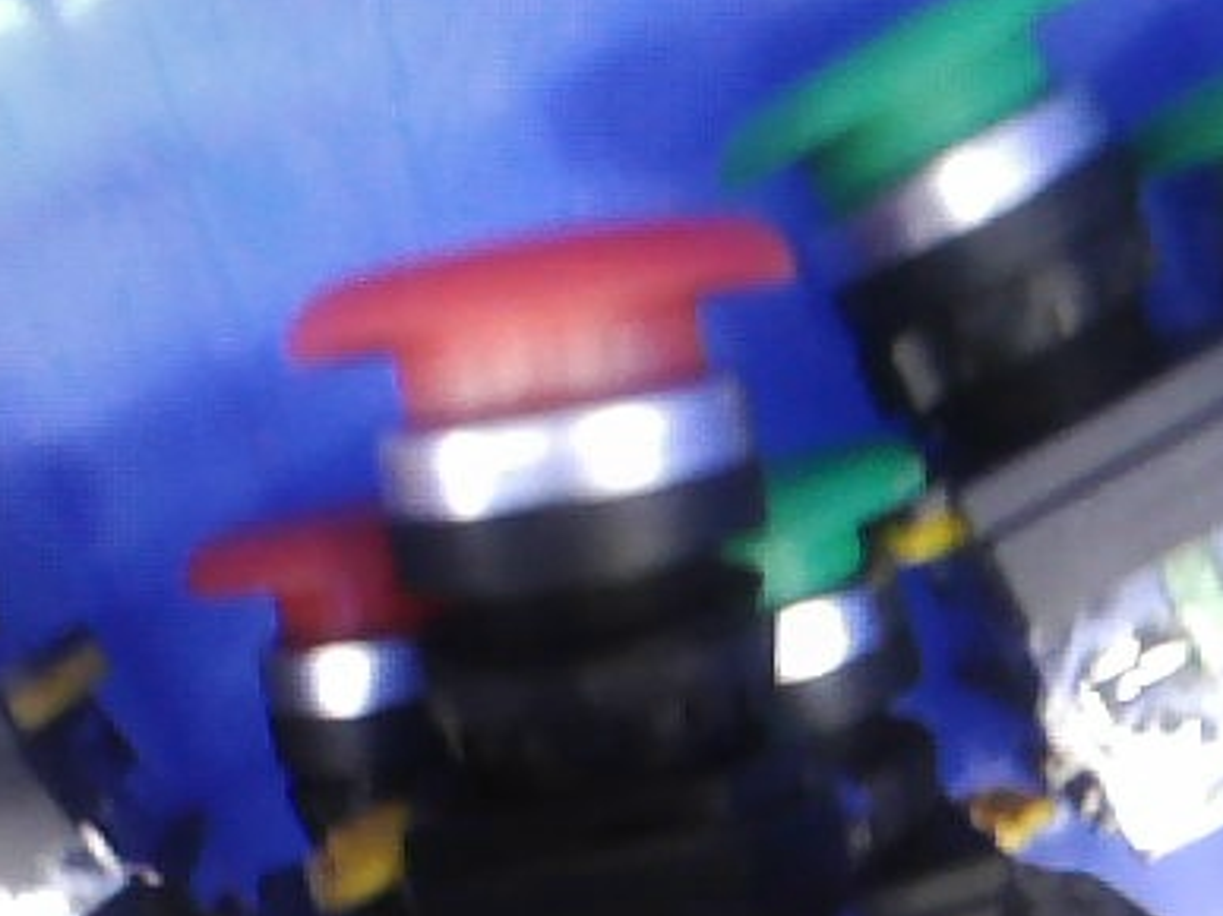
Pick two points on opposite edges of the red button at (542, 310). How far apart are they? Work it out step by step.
Actual size ≈ 1.1 cm
Endpoints: (531, 242), (558, 404)
Size in the image = sqrt((558 - 531)^2 + (404 - 242)^2) = 164 px
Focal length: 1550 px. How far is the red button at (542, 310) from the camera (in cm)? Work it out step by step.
Distance from the camera = focal length * actual size / size in the image = 1550 * 1.1 / 164 = 10.4 cm
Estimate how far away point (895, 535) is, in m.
0.15
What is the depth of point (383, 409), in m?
0.17
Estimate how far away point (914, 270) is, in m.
0.14
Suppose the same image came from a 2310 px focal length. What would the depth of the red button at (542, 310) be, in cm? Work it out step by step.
Distance from the camera = focal length * actual size / size in the image = 2310 * 1.1 / 164 = 15.5 cm
